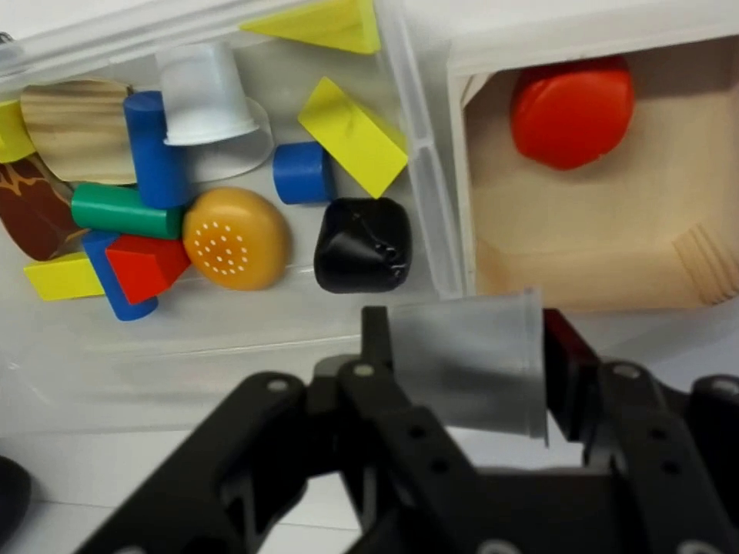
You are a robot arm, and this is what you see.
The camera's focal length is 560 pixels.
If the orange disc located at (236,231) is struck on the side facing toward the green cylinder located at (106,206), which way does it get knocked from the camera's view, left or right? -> right
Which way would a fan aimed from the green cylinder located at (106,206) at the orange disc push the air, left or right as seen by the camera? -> right
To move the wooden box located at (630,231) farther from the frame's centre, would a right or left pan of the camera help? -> left
